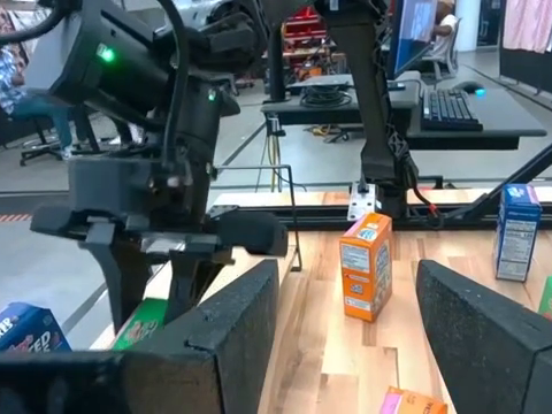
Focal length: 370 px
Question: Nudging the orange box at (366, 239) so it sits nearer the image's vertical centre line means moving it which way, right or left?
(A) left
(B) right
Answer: A

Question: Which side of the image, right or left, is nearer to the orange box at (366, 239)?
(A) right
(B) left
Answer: A

